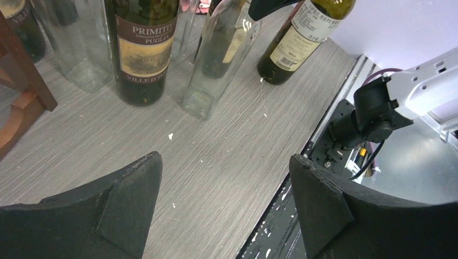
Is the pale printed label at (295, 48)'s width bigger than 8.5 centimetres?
No
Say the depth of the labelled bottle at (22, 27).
Its depth is about 29.7 centimetres.
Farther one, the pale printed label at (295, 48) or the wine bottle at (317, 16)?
The pale printed label sits farther back.
